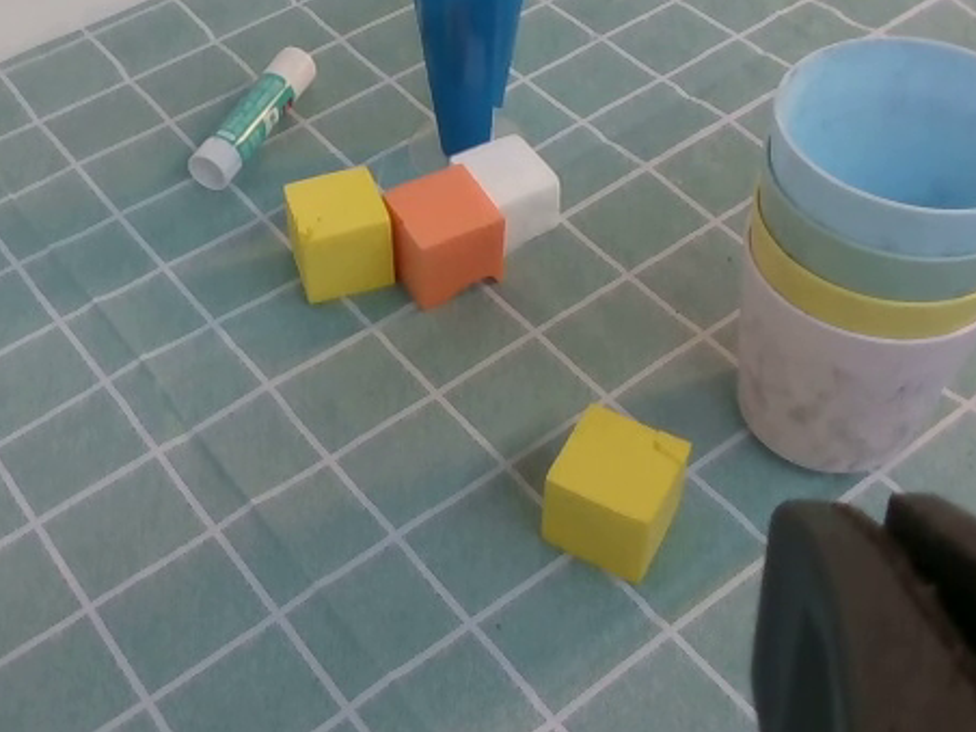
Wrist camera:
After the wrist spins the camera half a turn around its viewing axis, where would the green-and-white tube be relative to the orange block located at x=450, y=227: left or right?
right
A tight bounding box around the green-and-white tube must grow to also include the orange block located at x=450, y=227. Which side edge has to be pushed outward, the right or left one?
right
